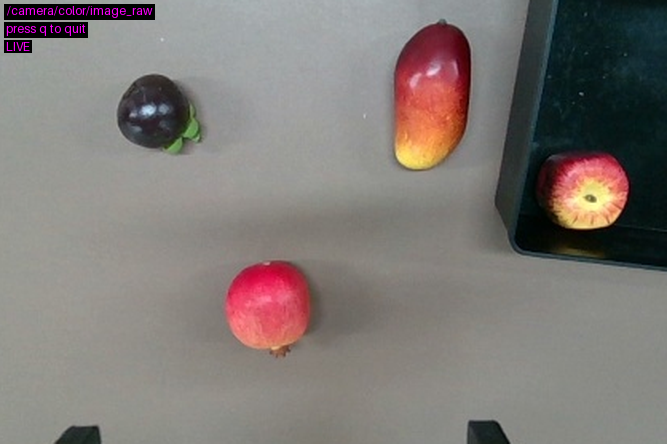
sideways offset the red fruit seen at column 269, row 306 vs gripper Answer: Left 41 mm
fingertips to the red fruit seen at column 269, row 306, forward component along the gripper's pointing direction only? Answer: 364 mm
